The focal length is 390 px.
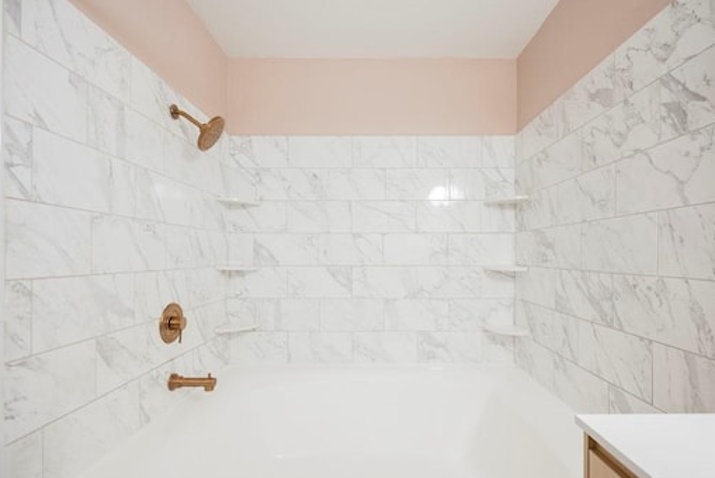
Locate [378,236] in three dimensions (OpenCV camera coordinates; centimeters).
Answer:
(12, -1, 219)

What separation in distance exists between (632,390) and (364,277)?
1345mm

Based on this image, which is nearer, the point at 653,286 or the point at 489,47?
the point at 653,286

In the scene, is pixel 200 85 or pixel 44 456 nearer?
pixel 44 456

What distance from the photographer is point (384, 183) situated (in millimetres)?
2206

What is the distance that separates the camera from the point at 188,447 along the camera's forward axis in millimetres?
1445

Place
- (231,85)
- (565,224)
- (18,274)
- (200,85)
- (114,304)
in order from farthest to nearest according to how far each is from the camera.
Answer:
(231,85)
(200,85)
(565,224)
(114,304)
(18,274)

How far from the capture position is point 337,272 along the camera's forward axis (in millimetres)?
2203

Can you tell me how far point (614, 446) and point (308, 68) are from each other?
2.24 metres

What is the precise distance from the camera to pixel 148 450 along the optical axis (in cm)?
127

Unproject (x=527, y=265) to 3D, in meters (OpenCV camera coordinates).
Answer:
(0.90, 0.14, 2.00)

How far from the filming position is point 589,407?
4.54ft

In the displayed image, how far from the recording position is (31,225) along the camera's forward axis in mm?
976

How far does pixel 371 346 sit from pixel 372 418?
38 centimetres

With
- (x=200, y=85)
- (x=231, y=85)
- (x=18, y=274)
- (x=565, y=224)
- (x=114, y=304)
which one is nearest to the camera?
(x=18, y=274)

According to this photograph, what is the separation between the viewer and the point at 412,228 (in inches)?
86.1

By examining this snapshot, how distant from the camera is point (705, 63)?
924 mm

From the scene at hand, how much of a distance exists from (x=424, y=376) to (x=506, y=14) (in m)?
1.84

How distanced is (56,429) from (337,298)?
1.36 m

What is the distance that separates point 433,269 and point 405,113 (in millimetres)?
904

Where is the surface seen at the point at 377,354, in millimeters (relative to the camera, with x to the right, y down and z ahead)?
(116, 659, 2164)

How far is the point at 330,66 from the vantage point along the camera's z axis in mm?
2267

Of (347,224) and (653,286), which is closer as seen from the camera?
(653,286)
